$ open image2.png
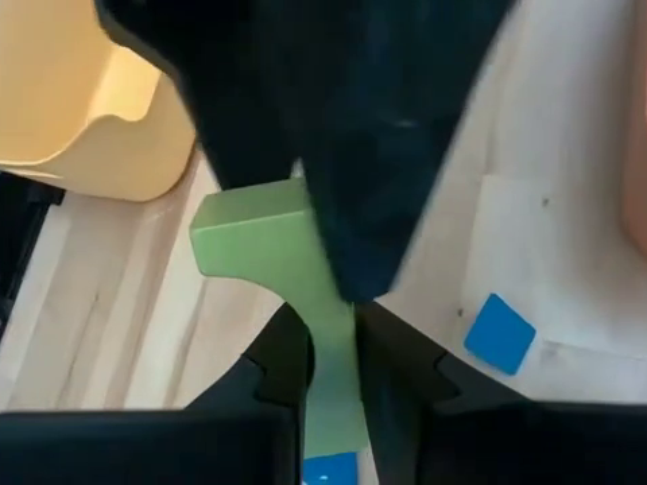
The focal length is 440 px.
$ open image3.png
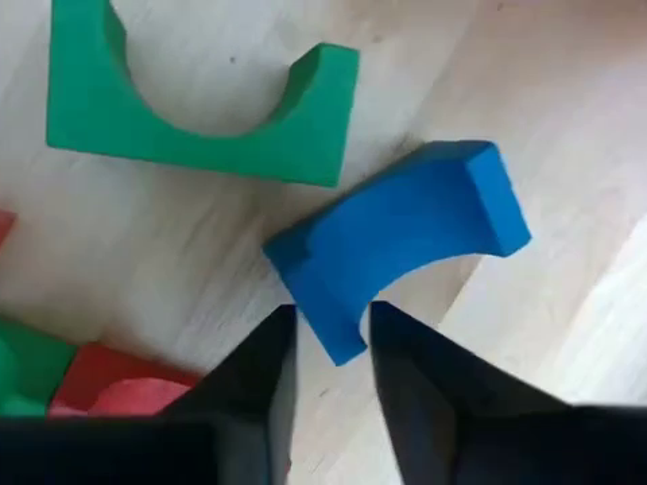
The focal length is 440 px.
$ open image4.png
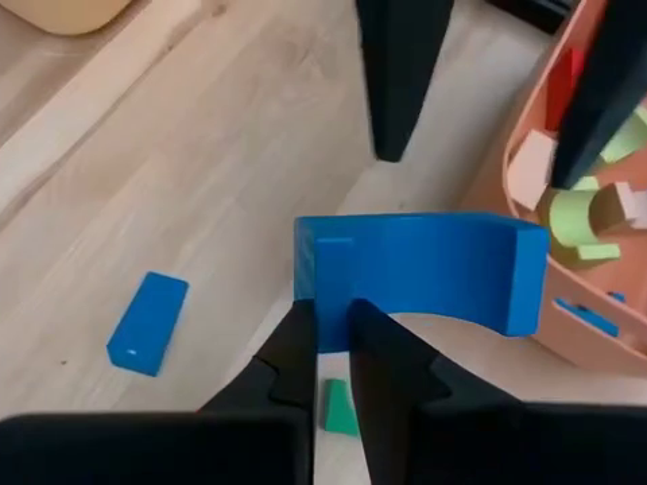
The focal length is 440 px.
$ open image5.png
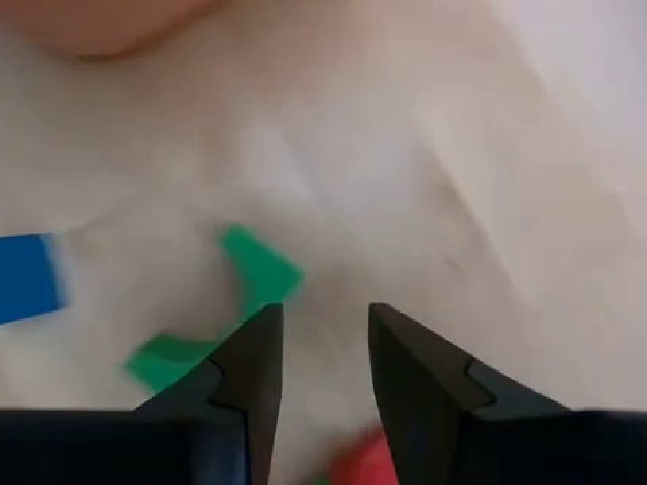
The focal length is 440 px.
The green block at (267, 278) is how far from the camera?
153 millimeters.
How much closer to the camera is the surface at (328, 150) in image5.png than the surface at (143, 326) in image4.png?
96 millimeters.
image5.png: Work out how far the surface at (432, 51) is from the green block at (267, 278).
105 millimeters.
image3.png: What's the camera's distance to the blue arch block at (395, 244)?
117 millimeters.
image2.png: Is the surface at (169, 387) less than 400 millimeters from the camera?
Yes.
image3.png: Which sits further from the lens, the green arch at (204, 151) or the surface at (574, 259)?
The surface at (574, 259).
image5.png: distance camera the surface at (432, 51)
168 millimeters.
